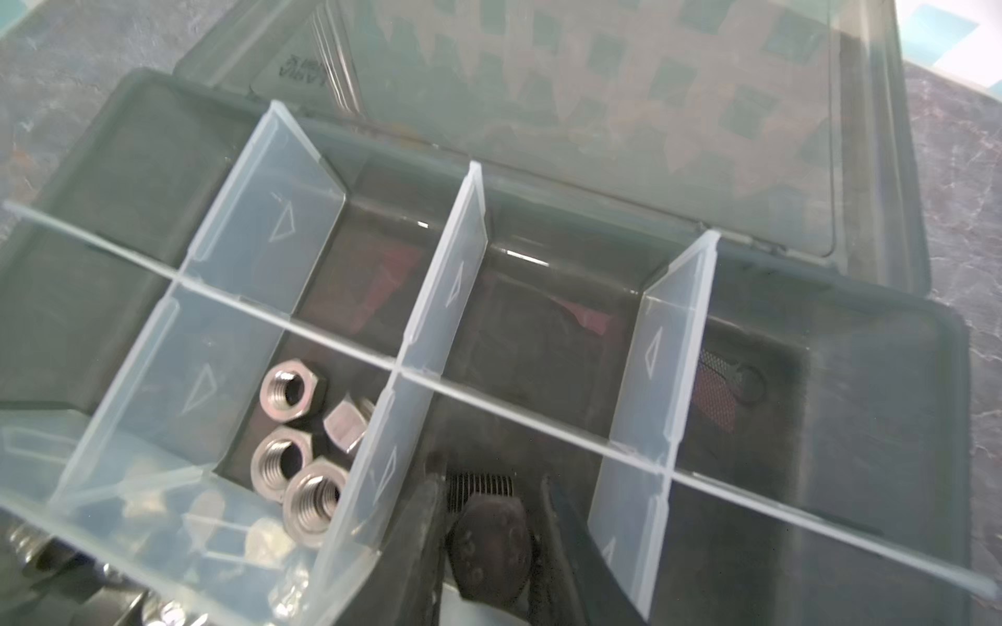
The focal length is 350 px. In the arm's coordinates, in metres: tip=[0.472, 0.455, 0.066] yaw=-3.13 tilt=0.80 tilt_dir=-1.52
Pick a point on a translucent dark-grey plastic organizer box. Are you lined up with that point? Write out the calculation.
Translucent dark-grey plastic organizer box: pixel (732, 392)
Going straight down, the gripper lands at: (493, 477)
Gap right in the image ≈ 0.096 m
Gap up in the image ≈ 0.029 m
Image right, in the arm's axes = (cos(yaw), sin(yaw)) = (cos(-3.13), sin(-3.13)) = (-1.000, -0.012)
Image up, in the arm's axes = (-sin(yaw), cos(yaw)) = (0.012, -1.000)
Move = gap right * image right + gap up * image up = 0.096 * (-1.000, -0.012) + 0.029 * (0.012, -1.000) = (-0.096, -0.030) m
Goal = tip + move = (0.472, 0.455) + (-0.096, -0.030) = (0.376, 0.425) m
Length of the move = sqrt((-0.096)^2 + (-0.030)^2) = 0.101 m
Lined up (within 0.02 m)? 0.101 >= 0.02, so no
